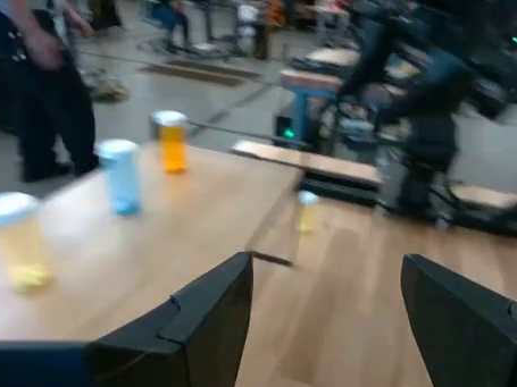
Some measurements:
Operator: To pass between the white cap @ 1,209 and the yellow bottle @ 168,119 without going around either, which side of the yellow bottle @ 168,119 should the fingers skim past, left or right?
Options: left | right
Robot: left
Operator: After turning the printed photo 180 degrees, which side of the white cap @ 1,209 is the yellow bottle @ 168,119 on, right or left?
Options: right | left
Robot: left
Operator: Imagine walking toward the camera from a point far beyond both objects along its line of sight. Which would you reach first, the yellow bottle @ 168,119 or the white cap @ 1,209?
Options: the yellow bottle | the white cap
Robot: the yellow bottle
